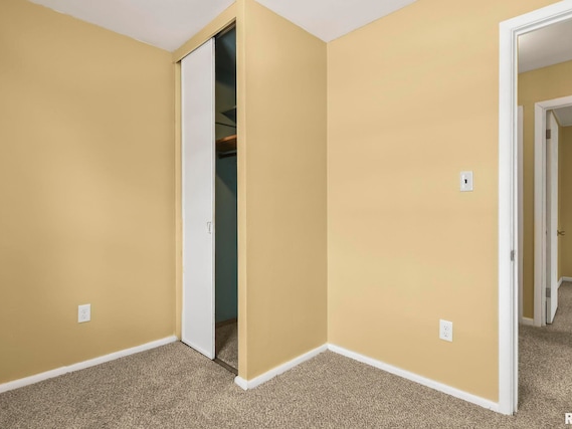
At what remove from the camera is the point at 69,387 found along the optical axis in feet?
6.56

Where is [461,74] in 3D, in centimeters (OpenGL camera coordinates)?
(101, 81, -186)

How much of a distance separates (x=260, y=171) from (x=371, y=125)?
0.86 meters

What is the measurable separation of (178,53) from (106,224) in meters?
1.46

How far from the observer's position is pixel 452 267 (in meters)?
1.91

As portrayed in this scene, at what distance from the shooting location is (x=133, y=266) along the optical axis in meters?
2.51

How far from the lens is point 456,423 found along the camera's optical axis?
5.35 ft

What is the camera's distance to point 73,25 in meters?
2.21

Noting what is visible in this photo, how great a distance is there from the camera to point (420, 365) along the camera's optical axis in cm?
203

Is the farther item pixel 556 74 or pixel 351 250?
pixel 556 74

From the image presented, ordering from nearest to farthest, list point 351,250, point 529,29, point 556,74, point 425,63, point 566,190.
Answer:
point 529,29 → point 425,63 → point 351,250 → point 556,74 → point 566,190

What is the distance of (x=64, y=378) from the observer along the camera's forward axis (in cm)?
211

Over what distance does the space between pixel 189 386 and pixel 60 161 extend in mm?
1669

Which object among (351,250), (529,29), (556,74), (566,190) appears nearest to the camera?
(529,29)

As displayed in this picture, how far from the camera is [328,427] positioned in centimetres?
161

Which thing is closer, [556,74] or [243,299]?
[243,299]

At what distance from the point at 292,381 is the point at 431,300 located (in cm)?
101

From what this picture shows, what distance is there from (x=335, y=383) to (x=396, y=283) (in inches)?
29.2

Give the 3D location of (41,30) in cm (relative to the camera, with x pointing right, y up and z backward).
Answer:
(-154, 116, -208)

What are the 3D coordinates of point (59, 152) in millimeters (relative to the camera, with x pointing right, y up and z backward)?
(-1484, 410, -2163)

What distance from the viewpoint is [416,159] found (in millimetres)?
2056

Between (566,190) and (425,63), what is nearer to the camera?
(425,63)

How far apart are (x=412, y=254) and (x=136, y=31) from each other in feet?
8.18
